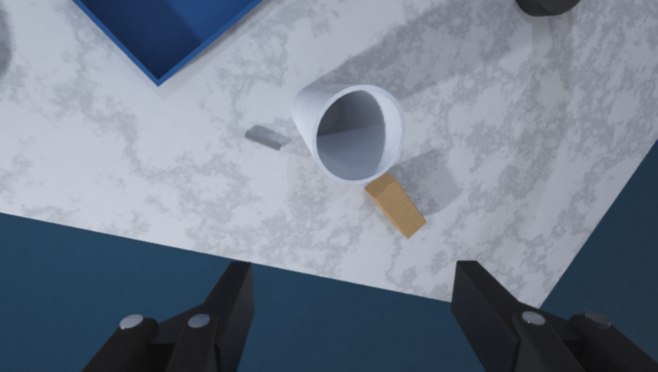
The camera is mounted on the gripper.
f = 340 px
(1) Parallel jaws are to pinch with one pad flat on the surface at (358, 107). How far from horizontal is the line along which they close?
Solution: About 6 deg.
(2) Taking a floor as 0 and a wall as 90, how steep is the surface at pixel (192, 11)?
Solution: About 0 deg.
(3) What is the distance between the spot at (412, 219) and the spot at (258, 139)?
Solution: About 17.9 cm.
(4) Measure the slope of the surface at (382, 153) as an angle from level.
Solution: About 84 deg.
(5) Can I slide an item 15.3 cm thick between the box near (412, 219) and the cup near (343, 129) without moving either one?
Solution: No.
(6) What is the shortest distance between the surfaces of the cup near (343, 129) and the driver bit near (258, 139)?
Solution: About 2.1 cm.
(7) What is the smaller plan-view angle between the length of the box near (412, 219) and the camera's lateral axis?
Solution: About 52 deg.
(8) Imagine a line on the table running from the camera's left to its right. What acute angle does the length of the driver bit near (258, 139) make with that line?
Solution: About 27 deg.
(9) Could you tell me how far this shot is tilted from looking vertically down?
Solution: About 29 deg.
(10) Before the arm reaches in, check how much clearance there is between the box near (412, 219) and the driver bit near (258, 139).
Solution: About 10.1 cm.
